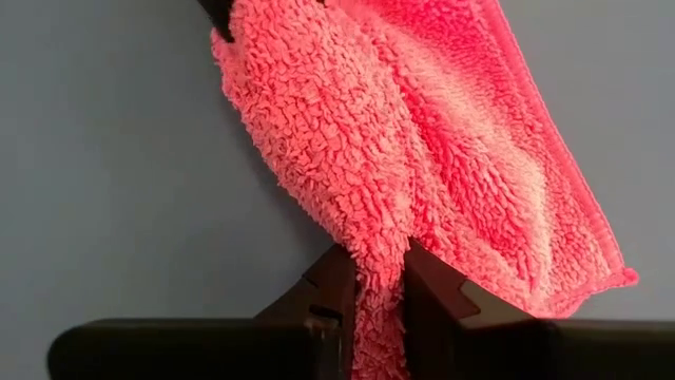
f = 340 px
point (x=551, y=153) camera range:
0.13 m
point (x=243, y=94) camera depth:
0.10 m
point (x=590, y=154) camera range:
0.14 m
